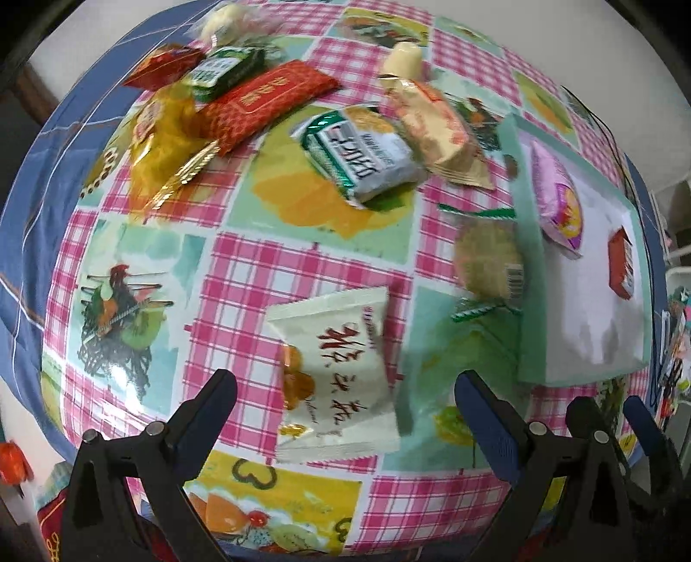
**Identify the one closer to the camera: the spot at (337, 375) or the spot at (528, 103).
(A) the spot at (528, 103) (B) the spot at (337, 375)**
(B) the spot at (337, 375)

**Is the gap between the camera and the spot at (561, 249) smaller than 7.1 centimeters?
(A) No (B) Yes**
(A) No

**the depth at the spot at (163, 378)?
(A) 12.9 centimeters (B) 25.8 centimeters**
(A) 12.9 centimeters

**What's the z-distance of the spot at (198, 174) from the camera?
(A) 14.9 centimeters (B) 55.6 centimeters (C) 28.8 centimeters**
(A) 14.9 centimeters

**Distance of the spot at (379, 307) from the lens?
(A) 13.8 centimeters (B) 6.9 centimeters**
(A) 13.8 centimeters

